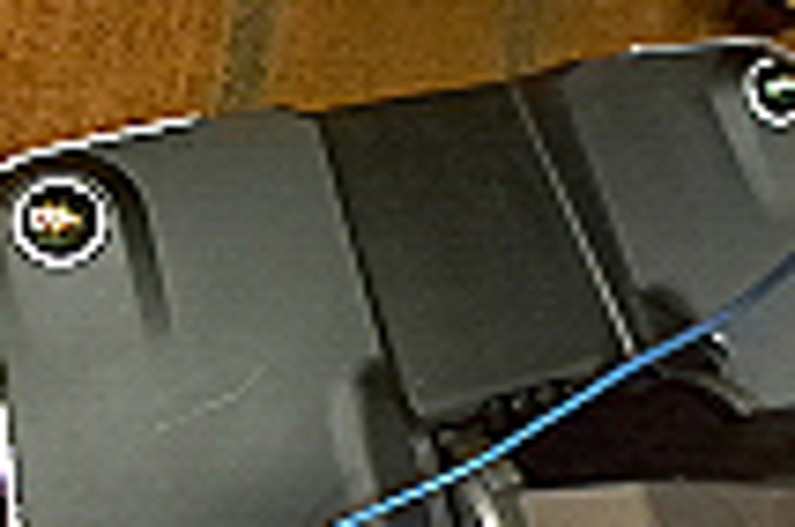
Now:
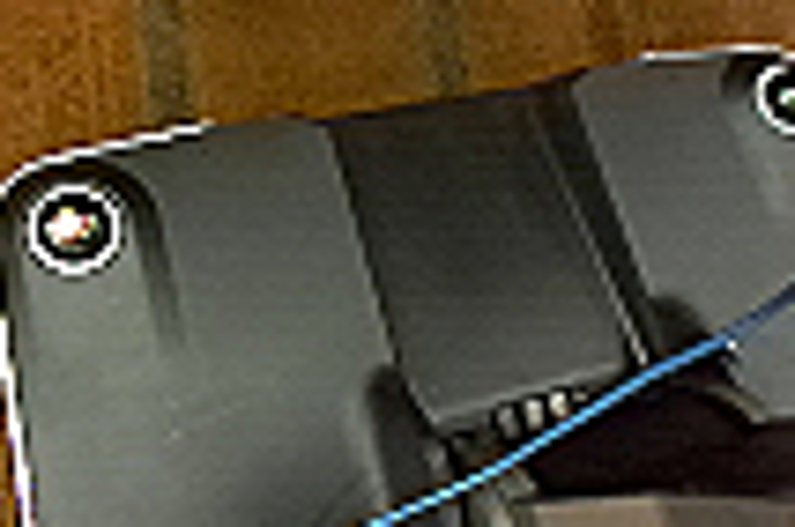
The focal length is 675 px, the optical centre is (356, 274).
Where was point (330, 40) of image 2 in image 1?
[413, 0]
